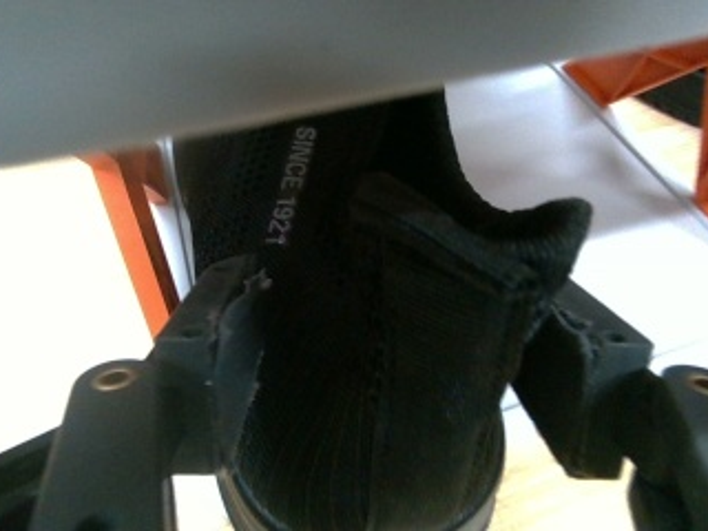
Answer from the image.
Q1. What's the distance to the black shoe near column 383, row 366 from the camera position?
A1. 9.0 cm

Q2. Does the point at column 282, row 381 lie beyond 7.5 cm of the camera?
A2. yes

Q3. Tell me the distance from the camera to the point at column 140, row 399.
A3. 5.9 cm

